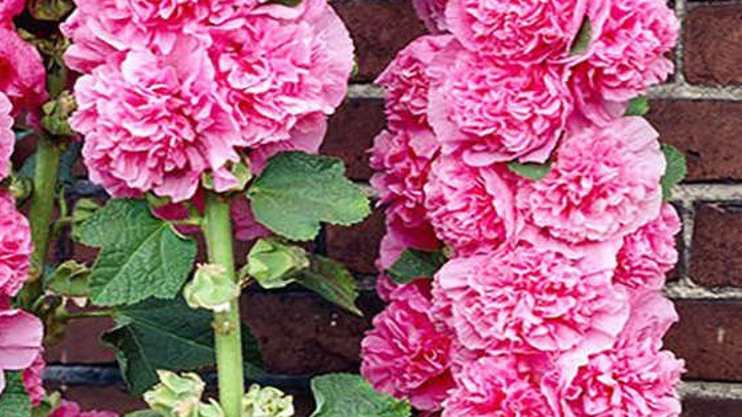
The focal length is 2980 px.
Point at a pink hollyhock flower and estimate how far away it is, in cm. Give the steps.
Location: (533, 299)
Edge pixels: (433, 296), (629, 304)
Apparent span = sqrt((629 - 433)**2 + (304 - 296)**2) = 196 px
Actual span ~ 10.4 cm
Depth = focal length * actual span / apparent span = 2980 * 10.4 / 196 = 158.1 cm
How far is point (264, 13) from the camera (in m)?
1.54
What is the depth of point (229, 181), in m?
1.54
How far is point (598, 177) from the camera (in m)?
1.58
